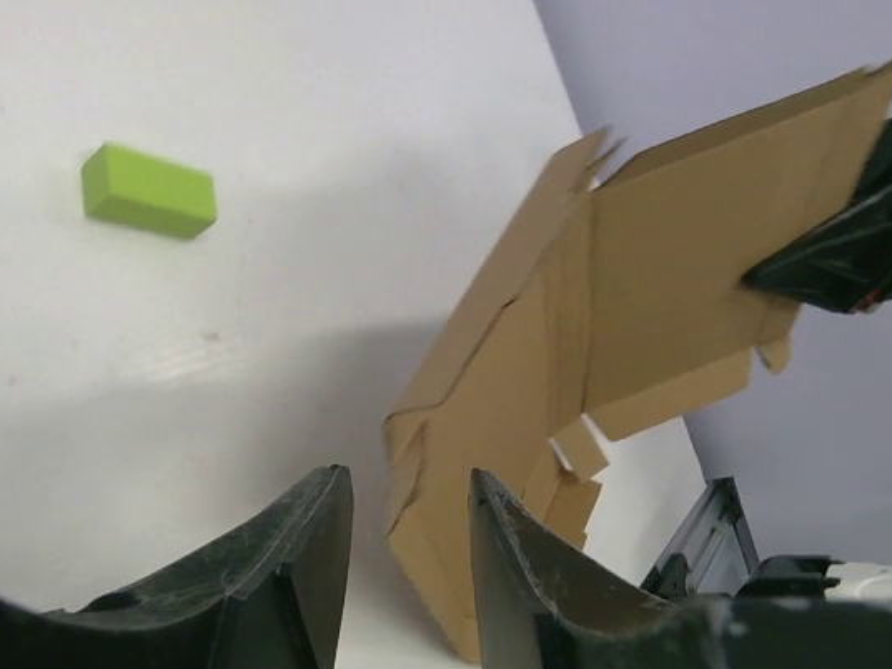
Operator: If the small green block at column 138, row 190 stays put, which way does the cardboard at column 608, row 312 go to reach it, right or left?
Robot: left
Operator: Compared to the small green block at column 138, row 190, which way vertically is the cardboard at column 608, row 312 in the image, down or up?
Robot: down
